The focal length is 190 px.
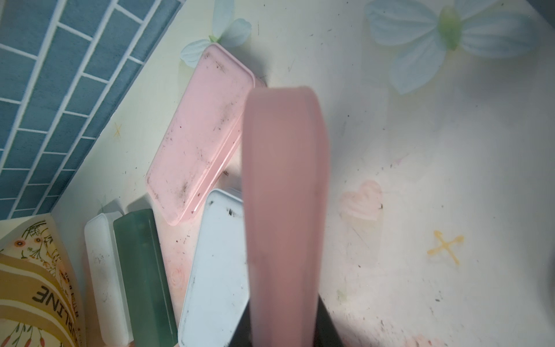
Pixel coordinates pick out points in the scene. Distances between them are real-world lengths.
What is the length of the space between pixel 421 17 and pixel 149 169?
0.331m

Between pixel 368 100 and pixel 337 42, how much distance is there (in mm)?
61

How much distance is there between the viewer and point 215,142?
21.2 centimetres

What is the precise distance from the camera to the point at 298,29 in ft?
0.663

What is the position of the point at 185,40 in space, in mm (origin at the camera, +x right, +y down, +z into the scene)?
(-134, -184, 276)

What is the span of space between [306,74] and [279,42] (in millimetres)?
49

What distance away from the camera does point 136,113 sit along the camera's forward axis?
335 millimetres

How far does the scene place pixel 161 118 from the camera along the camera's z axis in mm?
304

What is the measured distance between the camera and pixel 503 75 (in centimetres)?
13.5

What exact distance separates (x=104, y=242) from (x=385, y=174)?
1.398 ft

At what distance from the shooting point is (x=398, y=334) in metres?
0.164

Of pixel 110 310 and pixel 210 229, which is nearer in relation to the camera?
pixel 210 229

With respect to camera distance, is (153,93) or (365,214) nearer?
(365,214)

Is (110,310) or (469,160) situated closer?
(469,160)

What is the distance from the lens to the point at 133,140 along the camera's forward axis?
33.9 centimetres

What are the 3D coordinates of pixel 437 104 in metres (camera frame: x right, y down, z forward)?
(0.123, -0.054, 0.152)

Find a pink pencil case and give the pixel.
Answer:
(284,195)

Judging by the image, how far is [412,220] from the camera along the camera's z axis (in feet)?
0.522
